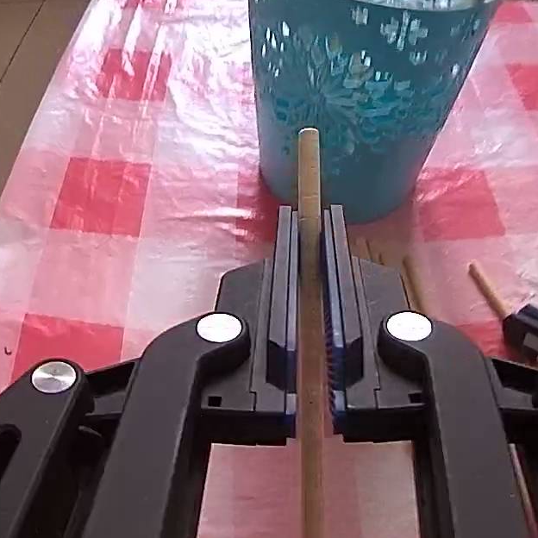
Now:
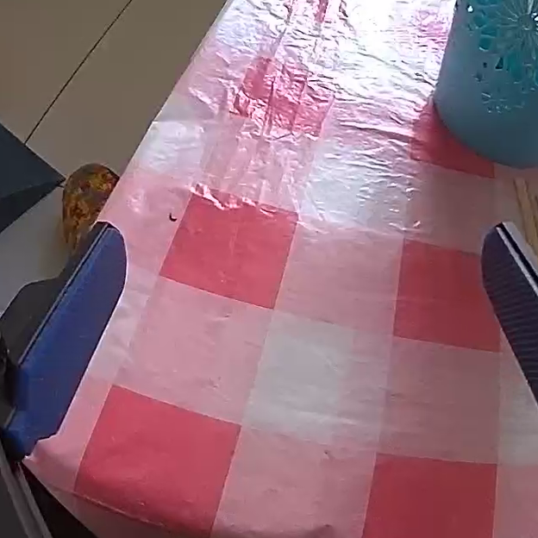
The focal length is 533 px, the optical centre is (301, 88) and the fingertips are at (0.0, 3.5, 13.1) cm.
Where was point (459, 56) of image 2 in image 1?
[267, 125]
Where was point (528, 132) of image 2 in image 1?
[362, 186]
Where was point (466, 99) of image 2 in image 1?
[282, 170]
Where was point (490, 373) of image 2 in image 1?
[342, 461]
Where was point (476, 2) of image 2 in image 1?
[264, 71]
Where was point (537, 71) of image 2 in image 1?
[340, 138]
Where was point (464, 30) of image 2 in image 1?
[264, 98]
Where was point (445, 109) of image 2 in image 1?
[269, 177]
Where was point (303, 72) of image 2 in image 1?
[119, 165]
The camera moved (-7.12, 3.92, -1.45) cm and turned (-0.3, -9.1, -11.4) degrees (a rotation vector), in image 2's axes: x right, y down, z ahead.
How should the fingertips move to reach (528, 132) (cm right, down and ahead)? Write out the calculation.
Same point in image 1: (362, 186)
Lens distortion: too large to triangulate
Estimated depth ~ 29.2 cm
Right of the camera ~ 13.4 cm
Down from the camera ~ 2.6 cm
From the fingertips = (right, down, depth) - fingertips = (13.4, 2.6, 29.2) - (0.0, 3.5, 13.1) = (13.4, -0.9, 16.1) cm
Would the fingertips close on that exact spot? no
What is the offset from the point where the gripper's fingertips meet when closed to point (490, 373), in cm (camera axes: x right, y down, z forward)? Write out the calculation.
Same point in image 1: (342, 461)
Lens distortion: too large to triangulate
Estimated depth ~ 20.9 cm
Right of the camera ~ 8.7 cm
Down from the camera ~ 13.2 cm
From the fingertips = (right, down, depth) - fingertips = (8.7, 13.2, 20.9) - (0.0, 3.5, 13.1) = (8.7, 9.7, 7.8) cm
Would the fingertips close on that exact spot? no
